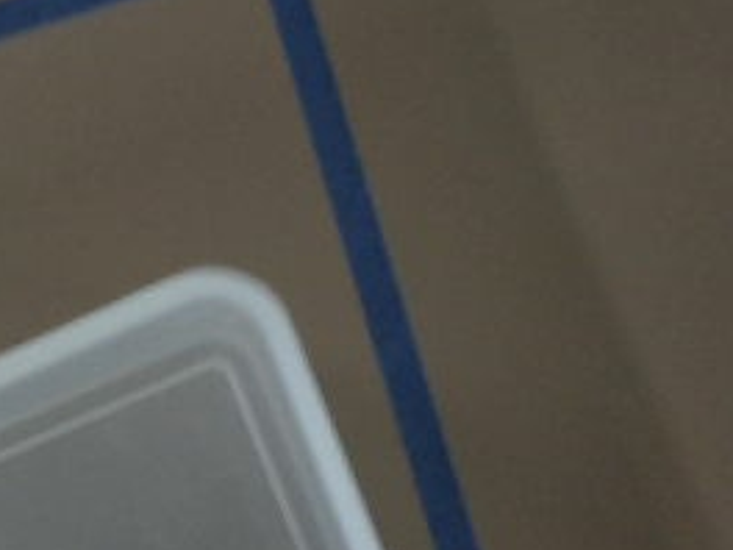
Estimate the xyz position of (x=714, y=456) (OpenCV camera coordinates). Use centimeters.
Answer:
(8.1, 4.2, 32.1)

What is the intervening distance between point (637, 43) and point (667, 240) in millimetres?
48

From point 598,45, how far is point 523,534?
0.12 meters

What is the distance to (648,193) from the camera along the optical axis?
0.32 metres

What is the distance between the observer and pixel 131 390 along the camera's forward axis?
1.021 feet

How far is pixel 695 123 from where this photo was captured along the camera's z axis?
0.32 m

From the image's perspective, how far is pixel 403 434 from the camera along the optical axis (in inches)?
12.46

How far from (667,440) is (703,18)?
102 mm

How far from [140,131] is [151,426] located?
7.2 cm

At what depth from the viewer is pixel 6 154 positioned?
311mm

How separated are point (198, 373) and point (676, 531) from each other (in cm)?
11.8

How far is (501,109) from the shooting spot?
320 millimetres

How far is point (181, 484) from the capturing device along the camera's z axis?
311 millimetres

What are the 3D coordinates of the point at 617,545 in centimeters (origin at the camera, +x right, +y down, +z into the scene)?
(5.8, 6.3, 31.9)

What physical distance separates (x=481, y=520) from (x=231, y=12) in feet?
0.45

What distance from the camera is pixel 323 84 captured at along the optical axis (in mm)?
317

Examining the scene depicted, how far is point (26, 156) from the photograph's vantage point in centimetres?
31.1

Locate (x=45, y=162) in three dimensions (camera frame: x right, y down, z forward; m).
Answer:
(-0.079, -0.028, 0.312)
